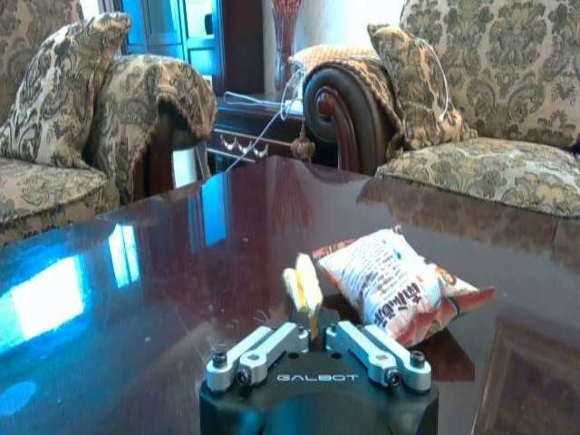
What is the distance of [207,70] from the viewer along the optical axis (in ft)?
6.990

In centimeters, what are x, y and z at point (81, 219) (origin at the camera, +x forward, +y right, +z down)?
(69.1, -49.9, -0.8)

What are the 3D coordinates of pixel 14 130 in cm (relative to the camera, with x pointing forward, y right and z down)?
(85.4, -81.0, -20.3)

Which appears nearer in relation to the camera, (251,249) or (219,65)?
(251,249)

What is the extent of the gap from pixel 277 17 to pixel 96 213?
158.6 cm

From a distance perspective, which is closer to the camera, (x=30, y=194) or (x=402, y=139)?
(x=30, y=194)

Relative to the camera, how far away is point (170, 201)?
42.5 cm

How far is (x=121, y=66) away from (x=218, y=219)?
0.717 metres

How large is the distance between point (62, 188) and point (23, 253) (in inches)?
18.53

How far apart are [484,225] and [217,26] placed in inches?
80.07

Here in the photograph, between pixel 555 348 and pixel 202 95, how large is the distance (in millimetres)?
951

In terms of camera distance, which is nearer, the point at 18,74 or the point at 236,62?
the point at 18,74

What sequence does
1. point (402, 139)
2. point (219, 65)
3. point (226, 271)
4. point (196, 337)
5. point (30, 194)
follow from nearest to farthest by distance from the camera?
point (196, 337)
point (226, 271)
point (30, 194)
point (402, 139)
point (219, 65)

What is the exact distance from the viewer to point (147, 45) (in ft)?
8.207

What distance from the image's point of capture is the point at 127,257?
0.297 m

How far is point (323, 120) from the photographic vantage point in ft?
3.432

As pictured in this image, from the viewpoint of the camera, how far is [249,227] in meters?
0.359

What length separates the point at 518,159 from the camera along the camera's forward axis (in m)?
0.830

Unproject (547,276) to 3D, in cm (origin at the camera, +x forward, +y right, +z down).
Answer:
(27.2, 23.7, 3.7)

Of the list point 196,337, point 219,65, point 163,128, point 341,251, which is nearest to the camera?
point 196,337

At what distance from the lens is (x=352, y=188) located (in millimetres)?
477

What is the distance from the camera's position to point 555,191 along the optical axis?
692mm

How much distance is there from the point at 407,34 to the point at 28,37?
52.30 inches
